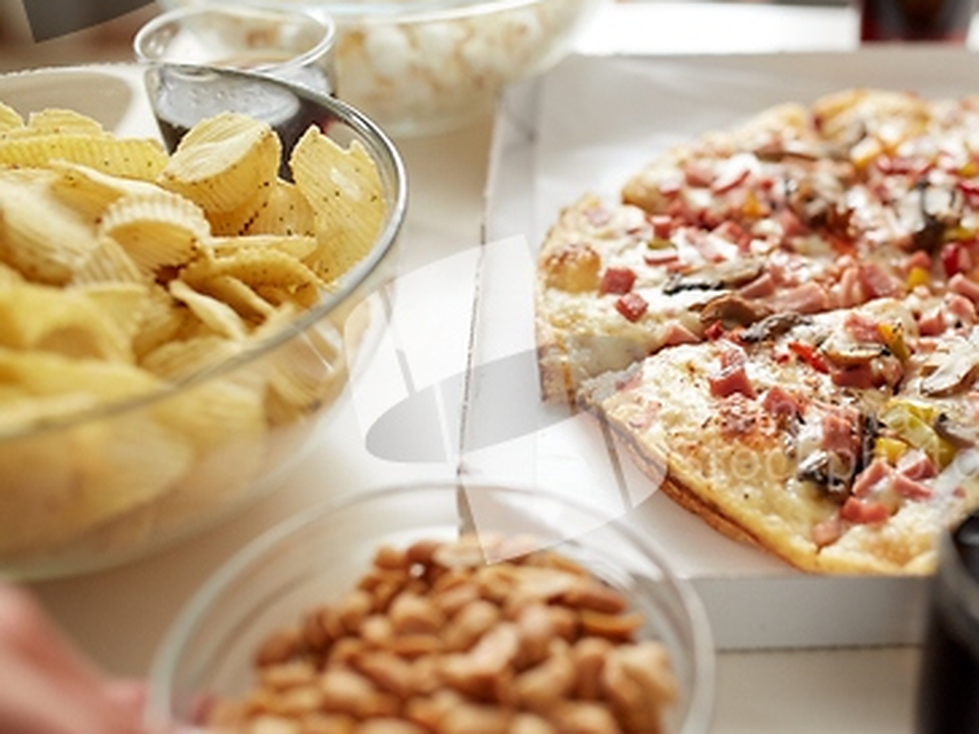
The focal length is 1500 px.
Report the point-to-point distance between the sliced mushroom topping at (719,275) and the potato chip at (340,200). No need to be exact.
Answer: ~0.15 m
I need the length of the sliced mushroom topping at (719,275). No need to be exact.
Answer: ~0.04 m
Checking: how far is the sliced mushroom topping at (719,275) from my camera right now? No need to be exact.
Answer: ~0.55 m
